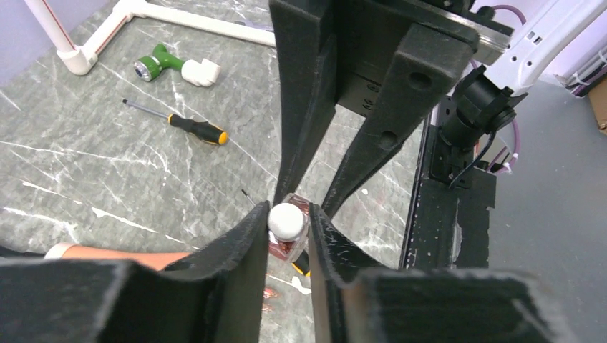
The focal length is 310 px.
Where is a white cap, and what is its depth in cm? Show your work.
Location: (285, 218)
Edges: (285, 203), (285, 240)
Size in the image = 240 - 203 = 37 px
Actual size ≈ 1.6 cm
Depth = focal length · actual size / size in the image = 310 · 1.6 / 37 = 13.4 cm
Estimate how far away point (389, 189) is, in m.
0.49
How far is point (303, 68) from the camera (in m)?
0.12
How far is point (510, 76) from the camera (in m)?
0.40
